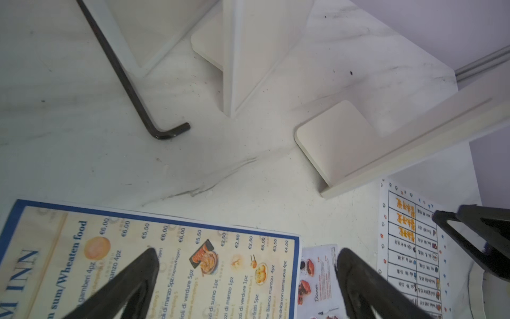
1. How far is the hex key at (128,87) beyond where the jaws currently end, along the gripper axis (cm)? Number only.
14.7
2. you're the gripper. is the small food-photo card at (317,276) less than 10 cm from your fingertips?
no
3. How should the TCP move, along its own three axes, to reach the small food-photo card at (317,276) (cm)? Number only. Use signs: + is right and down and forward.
[9.2, 16.0, 8.8]
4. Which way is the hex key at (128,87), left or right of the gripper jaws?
left
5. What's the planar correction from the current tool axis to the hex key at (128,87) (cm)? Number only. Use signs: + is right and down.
[-13.5, -6.3]
